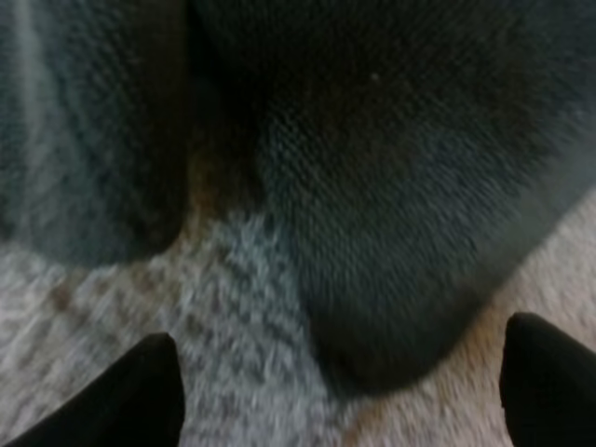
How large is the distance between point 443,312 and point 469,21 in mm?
61

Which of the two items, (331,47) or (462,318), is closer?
(331,47)

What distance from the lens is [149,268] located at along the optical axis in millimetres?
119

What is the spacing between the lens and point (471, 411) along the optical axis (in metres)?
0.126

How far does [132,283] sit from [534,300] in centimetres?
8.6

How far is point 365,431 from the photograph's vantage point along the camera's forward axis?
125 mm

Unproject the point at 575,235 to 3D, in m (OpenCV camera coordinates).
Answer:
(0.058, 0.000, 0.124)

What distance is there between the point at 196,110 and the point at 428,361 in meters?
0.072

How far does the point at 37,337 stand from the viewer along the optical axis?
11.9cm

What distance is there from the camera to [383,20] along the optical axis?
100mm

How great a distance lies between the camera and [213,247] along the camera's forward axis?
11.9 centimetres

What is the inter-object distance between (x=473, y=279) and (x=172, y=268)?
0.064 metres

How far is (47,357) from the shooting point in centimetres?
11.9

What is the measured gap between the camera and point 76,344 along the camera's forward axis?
120mm

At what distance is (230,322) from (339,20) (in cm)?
6.4

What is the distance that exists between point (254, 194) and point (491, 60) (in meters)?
0.056

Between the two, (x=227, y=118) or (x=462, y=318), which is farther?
(x=462, y=318)

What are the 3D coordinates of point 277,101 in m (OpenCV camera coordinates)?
(-0.006, -0.023, 0.101)

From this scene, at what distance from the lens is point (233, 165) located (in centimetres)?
11.2

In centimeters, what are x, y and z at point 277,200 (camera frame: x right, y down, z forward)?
(-0.7, -0.7, 11.6)
